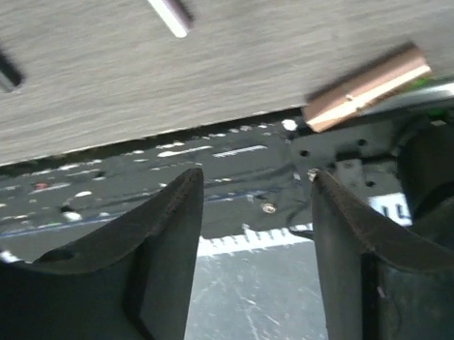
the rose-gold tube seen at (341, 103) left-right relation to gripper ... right
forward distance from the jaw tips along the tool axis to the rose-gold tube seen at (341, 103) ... 10 cm
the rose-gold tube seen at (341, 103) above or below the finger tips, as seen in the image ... above
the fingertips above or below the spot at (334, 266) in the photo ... above
